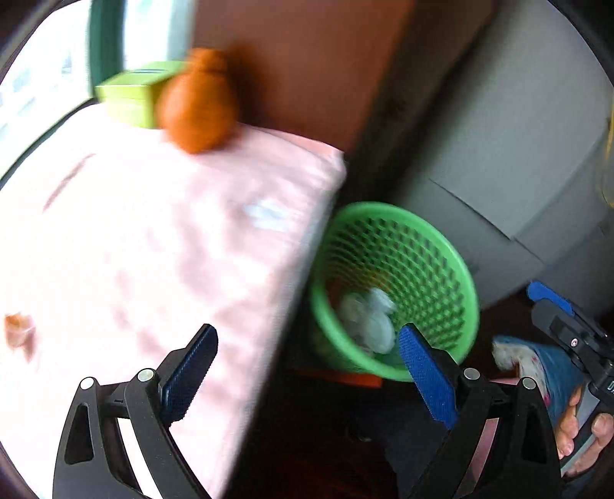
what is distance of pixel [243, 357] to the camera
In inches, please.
6.5 inches or so.
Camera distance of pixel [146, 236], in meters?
It's roughly 0.201 meters from the lens.
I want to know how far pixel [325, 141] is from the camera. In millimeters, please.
Roughly 328 millimeters from the viewpoint.
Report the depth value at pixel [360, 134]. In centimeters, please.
Roughly 30.8 centimeters from the viewpoint.
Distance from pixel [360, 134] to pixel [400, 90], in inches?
My estimate is 12.4 inches.
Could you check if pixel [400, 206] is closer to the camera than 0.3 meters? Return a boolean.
False
